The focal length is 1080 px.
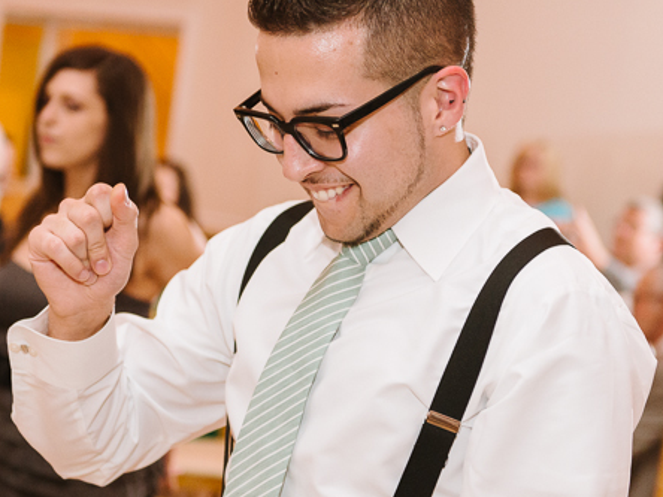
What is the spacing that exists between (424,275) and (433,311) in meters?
0.06

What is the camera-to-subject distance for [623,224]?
6.04m

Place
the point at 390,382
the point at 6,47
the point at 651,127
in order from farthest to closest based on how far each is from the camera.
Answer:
the point at 6,47 → the point at 651,127 → the point at 390,382

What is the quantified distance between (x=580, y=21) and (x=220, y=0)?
8.77ft

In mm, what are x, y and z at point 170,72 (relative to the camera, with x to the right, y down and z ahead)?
(-1268, -1390, 8549)

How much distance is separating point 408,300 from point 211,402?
0.42 meters

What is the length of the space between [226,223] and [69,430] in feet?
22.5

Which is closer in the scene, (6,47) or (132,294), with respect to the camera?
(132,294)

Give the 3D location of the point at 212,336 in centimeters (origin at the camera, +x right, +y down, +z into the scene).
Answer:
(-16, 12, 146)

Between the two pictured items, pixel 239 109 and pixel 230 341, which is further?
pixel 230 341

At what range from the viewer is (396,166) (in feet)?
3.99

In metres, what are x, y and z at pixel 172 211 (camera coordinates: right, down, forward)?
(-0.38, -0.09, 2.59)

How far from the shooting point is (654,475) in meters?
3.46

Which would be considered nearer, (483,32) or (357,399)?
(357,399)

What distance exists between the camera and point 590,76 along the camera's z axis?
7.44 metres

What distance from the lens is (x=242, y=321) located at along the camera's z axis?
53.1 inches

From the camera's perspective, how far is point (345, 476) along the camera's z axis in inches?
46.0

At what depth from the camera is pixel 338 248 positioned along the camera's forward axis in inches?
52.2

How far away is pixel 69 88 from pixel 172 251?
0.44 m

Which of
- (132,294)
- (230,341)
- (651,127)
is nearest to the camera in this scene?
(230,341)

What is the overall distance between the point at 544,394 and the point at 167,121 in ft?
25.0

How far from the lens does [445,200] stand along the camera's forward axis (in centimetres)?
124

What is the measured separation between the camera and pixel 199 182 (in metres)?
8.18
